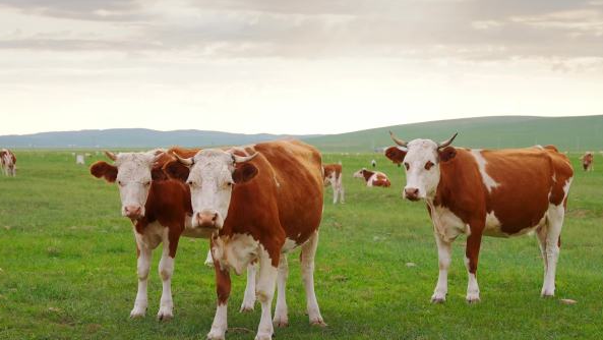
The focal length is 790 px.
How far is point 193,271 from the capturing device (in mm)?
15849

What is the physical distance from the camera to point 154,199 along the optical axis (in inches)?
449

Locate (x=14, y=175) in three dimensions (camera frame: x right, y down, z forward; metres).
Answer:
(-18.89, 0.37, 52.40)

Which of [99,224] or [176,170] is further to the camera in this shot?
[99,224]

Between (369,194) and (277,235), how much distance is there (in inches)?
1147

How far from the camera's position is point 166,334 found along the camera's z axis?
1060cm

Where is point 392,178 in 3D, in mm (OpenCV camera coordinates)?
(5981, 572, 52119)

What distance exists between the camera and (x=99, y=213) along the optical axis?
2857 cm

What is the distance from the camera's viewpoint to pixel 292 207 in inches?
426

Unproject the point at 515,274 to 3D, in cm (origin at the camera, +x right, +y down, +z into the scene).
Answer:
(435, 212, 1600)

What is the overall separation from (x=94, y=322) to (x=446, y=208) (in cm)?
602

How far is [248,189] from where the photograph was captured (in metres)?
10.1

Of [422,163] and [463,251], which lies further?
[463,251]

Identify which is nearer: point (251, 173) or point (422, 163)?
point (251, 173)

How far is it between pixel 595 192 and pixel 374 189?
36.1 ft

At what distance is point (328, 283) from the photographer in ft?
48.4

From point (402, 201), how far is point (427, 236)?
41.3 ft

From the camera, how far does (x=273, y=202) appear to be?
10317 millimetres

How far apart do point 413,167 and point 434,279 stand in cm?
334

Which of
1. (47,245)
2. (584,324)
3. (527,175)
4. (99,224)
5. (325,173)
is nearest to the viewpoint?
(584,324)

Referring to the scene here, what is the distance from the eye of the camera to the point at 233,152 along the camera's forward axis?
10.5 meters

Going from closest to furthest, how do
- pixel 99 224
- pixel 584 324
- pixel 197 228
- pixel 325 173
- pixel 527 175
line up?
pixel 197 228 → pixel 584 324 → pixel 527 175 → pixel 99 224 → pixel 325 173

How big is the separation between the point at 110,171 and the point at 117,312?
211 centimetres
